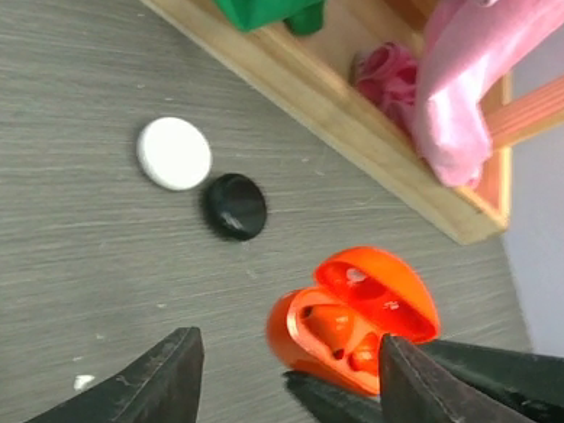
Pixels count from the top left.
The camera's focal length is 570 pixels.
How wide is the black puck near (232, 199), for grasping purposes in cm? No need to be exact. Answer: 4
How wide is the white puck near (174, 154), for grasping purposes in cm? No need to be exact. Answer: 5
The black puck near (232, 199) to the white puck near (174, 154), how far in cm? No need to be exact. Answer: 5
